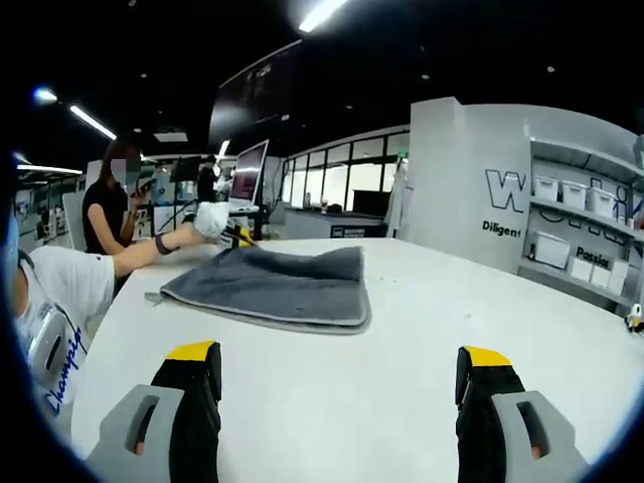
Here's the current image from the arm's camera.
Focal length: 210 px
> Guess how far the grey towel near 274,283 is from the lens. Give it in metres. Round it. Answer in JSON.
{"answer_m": 0.39}
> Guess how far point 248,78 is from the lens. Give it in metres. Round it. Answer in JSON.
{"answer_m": 0.60}
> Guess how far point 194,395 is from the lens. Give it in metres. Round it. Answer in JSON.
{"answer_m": 0.06}
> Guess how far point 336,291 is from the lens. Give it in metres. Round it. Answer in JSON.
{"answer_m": 0.39}
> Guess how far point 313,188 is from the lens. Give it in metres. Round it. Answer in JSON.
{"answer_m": 5.62}
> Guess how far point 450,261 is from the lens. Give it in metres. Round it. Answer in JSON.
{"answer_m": 0.80}
